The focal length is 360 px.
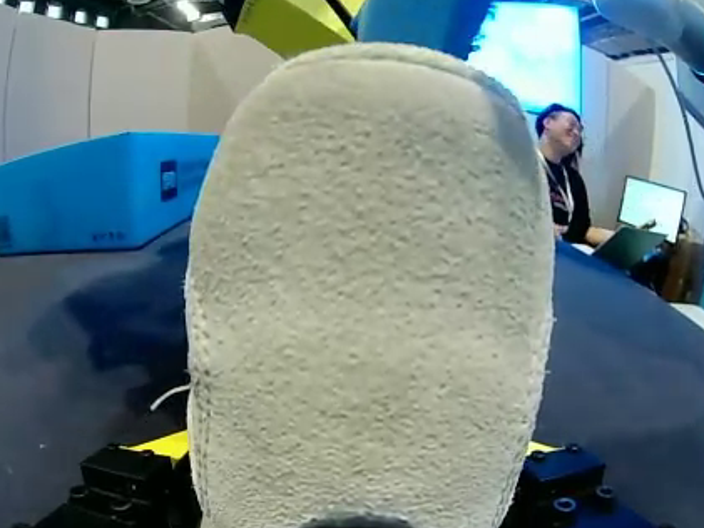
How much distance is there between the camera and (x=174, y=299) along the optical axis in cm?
25.0

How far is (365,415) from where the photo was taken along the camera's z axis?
0.162 ft

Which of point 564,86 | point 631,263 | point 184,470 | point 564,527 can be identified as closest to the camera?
point 564,527

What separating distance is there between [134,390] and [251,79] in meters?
2.57

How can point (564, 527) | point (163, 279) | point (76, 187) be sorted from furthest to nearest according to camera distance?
point (76, 187) > point (163, 279) > point (564, 527)

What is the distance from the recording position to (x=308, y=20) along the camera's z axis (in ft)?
0.28

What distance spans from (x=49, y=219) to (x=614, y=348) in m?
0.62

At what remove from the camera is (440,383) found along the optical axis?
50mm

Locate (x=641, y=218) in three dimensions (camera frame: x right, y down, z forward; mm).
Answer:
(2052, -387, 1882)

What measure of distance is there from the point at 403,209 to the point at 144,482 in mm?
71

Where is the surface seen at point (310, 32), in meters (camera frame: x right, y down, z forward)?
(-0.012, -0.070, 0.090)

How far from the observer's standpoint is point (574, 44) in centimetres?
126.6

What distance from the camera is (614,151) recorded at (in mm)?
1954

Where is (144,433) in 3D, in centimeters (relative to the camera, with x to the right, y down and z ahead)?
(-9.0, 7.1, 12.1)

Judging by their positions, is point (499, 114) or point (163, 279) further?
point (163, 279)

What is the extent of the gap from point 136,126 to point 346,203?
2718 millimetres

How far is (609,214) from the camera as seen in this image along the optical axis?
211.9cm

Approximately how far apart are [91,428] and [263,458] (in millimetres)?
129

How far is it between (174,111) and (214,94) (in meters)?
0.33

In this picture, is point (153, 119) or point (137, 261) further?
point (153, 119)

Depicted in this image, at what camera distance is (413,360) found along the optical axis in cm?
5.0

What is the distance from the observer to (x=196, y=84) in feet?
7.40

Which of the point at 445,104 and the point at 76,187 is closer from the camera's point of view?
the point at 445,104
